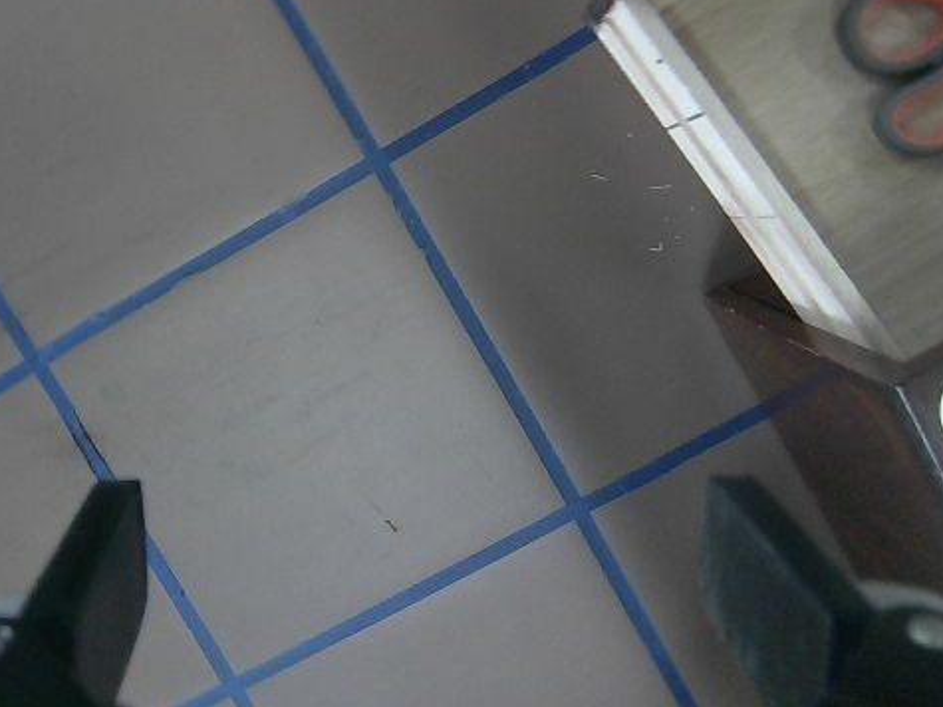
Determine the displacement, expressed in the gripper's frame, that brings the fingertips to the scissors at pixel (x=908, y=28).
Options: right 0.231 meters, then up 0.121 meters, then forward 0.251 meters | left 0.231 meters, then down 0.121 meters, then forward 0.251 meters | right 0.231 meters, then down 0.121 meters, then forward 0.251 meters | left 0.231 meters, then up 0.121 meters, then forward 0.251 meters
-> right 0.231 meters, then up 0.121 meters, then forward 0.251 meters
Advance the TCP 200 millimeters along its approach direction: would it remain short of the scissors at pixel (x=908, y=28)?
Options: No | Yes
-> Yes
